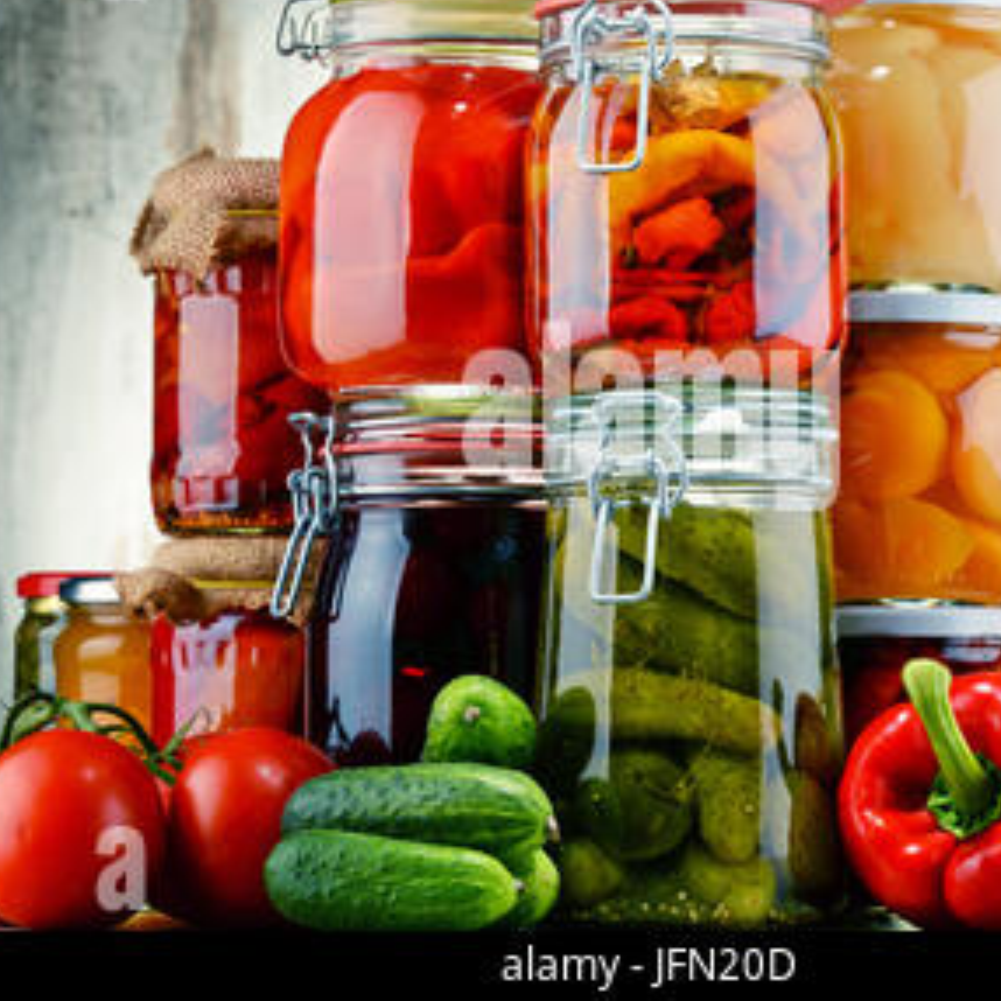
Find the depth of the glass jar of pickled cucumber at (694,659). [metres]
roughly 1.40 metres

Find the depth of the fresh cucumber at (432,806). [metres]
roughly 1.36 metres

Find the depth of the red bell pepper at (985,806). [metres]
roughly 1.39 metres

Find the depth of the red tomato at (64,831). [metres]
roughly 1.38 metres

